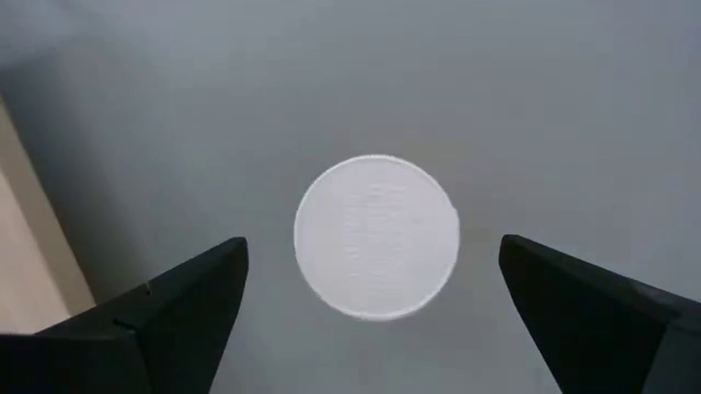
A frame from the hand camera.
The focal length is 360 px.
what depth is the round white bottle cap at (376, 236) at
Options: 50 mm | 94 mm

94 mm

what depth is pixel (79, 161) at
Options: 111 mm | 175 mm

175 mm

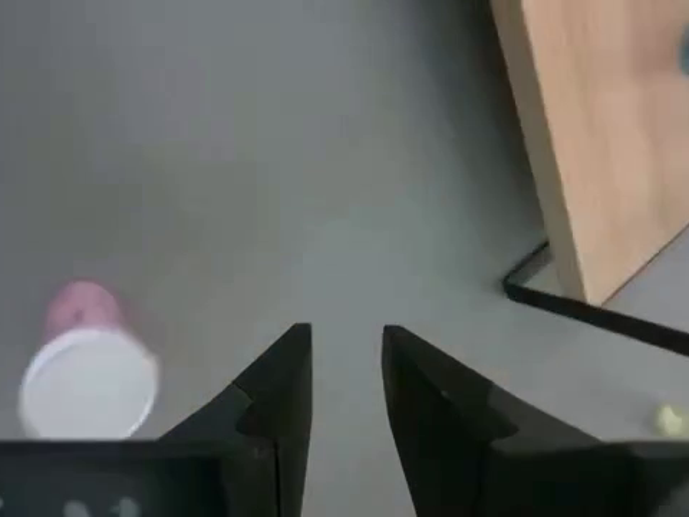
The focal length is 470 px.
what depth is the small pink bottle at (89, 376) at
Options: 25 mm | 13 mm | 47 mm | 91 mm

91 mm

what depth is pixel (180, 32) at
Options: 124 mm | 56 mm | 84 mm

124 mm

